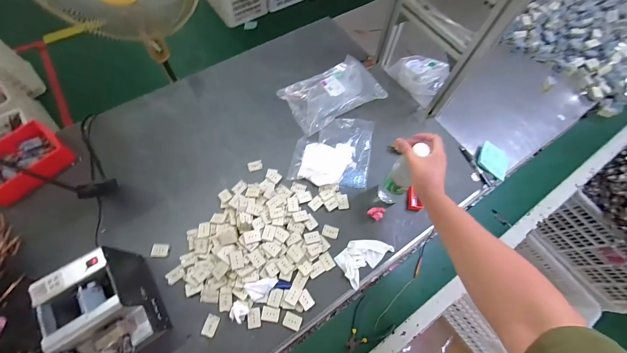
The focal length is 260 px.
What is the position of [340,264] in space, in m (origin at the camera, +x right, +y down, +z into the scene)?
(0.064, 0.205, 0.616)

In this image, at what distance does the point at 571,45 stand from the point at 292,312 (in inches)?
45.92

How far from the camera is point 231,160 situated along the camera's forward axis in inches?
28.57

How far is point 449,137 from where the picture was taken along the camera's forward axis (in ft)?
2.459

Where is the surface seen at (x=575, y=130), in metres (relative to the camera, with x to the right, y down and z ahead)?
(0.807, -0.142, 0.814)

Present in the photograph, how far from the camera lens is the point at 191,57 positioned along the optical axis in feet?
5.653

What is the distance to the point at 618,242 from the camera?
2.709 feet

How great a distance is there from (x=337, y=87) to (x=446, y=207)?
469mm

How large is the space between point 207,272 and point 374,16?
38.83 inches

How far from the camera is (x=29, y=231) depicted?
0.594 metres

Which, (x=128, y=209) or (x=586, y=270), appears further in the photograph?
(x=586, y=270)

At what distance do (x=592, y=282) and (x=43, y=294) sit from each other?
1608 mm

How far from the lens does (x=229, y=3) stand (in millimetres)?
1790

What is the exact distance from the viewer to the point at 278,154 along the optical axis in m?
0.730

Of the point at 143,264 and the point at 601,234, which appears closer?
the point at 143,264

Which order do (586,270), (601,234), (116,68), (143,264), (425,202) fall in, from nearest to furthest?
(425,202), (143,264), (601,234), (586,270), (116,68)

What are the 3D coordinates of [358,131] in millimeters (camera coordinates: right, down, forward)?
(129, -127, 749)

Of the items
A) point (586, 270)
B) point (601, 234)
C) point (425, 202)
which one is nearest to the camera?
point (425, 202)

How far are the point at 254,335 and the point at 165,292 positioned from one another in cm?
21.5

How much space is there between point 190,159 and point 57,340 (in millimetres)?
430

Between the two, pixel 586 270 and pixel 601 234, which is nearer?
pixel 601 234

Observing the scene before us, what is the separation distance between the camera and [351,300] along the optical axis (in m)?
0.625

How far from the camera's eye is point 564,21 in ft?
2.962
